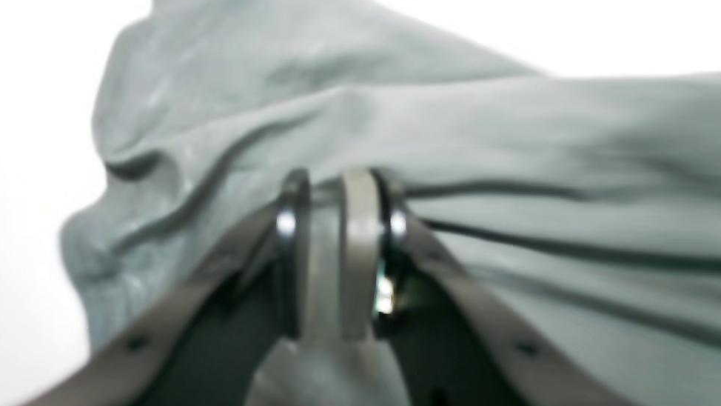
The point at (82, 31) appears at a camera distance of 6.2in.
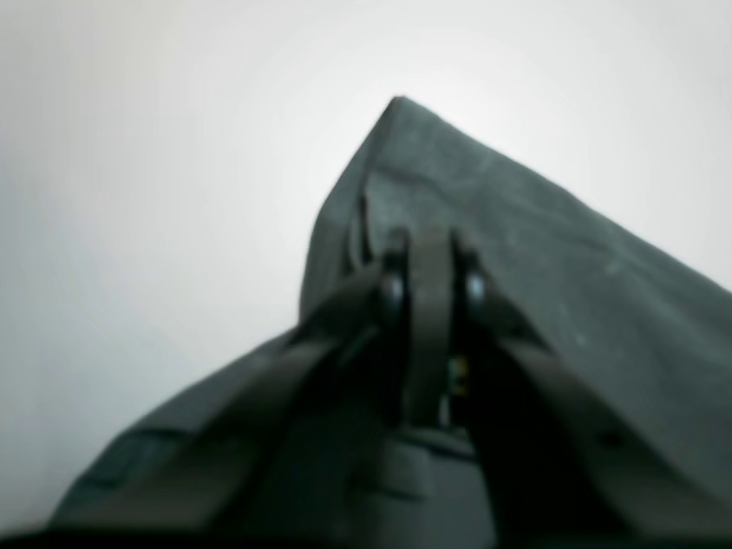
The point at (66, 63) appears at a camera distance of 6.9in.
